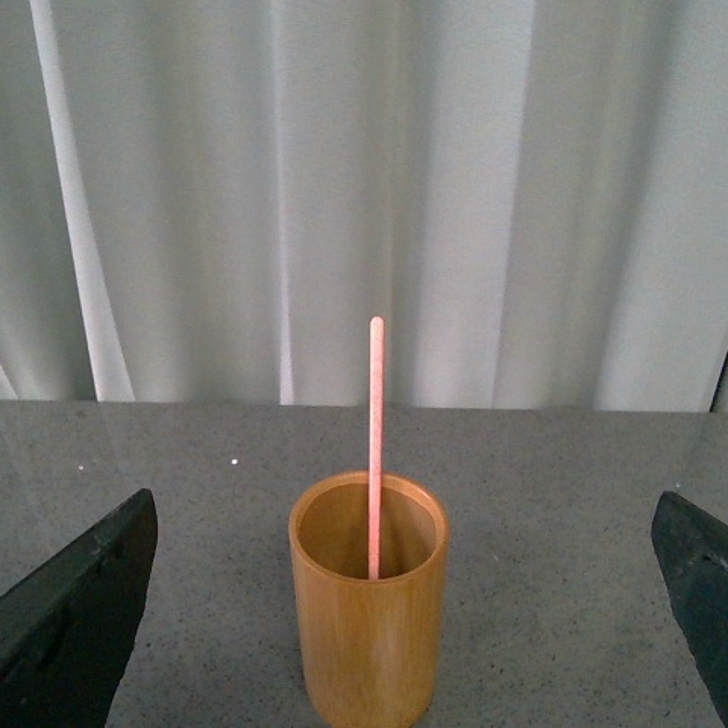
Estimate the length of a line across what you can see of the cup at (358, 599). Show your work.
Real size ≈ 7.5 cm
Endpoints: (296, 599), (442, 599)
Size in pixels = 442 − 296 = 146 px
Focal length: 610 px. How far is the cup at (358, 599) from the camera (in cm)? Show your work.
Distance from the camera = focal length × real size / size in pixels = 610 × 7.5 / 146 = 31.3 cm
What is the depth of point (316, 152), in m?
0.511
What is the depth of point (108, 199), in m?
0.534
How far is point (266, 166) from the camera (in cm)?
55.2
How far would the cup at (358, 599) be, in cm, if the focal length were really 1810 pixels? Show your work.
Distance from the camera = focal length × real size / size in pixels = 1810 × 7.5 / 146 = 93.0 cm
